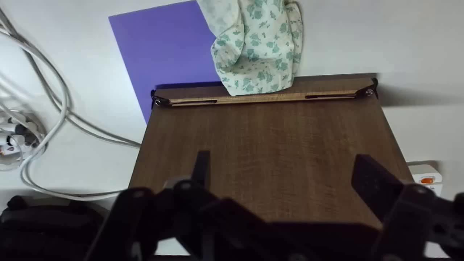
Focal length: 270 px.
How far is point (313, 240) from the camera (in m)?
0.09
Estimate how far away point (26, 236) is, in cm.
62.1
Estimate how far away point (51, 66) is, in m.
0.51
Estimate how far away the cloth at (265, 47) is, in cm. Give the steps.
Physical size ≈ 15.2 cm
Edge pixels: (211, 47), (301, 47)
Size in pixels = 301 - 211 = 90 px
Distance from the camera = focal length · physical size / size in pixels = 270 · 15.2 / 90 = 45.6 cm
